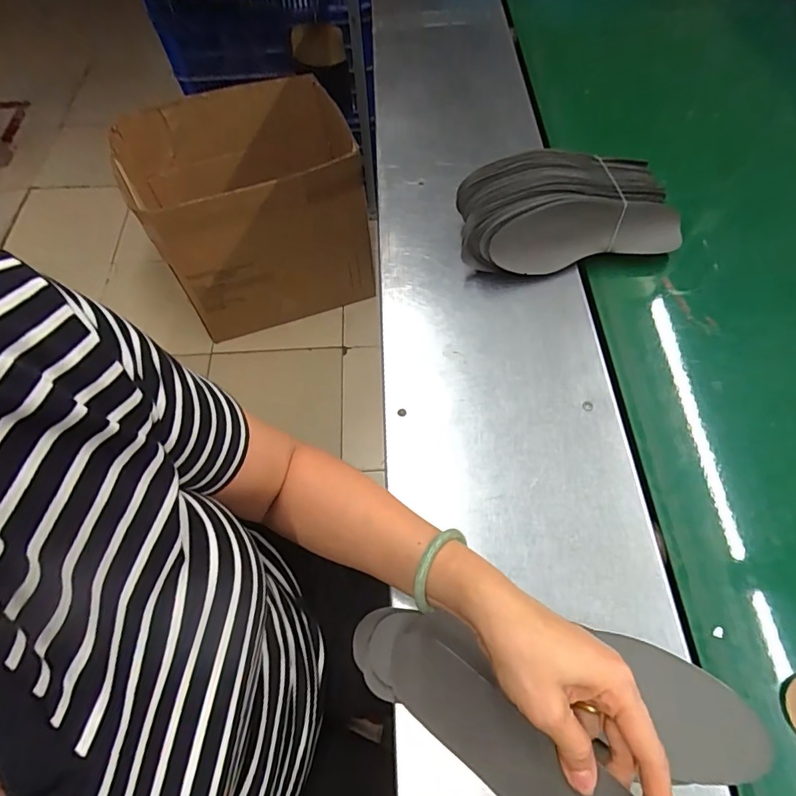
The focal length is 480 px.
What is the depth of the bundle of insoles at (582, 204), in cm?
60.6
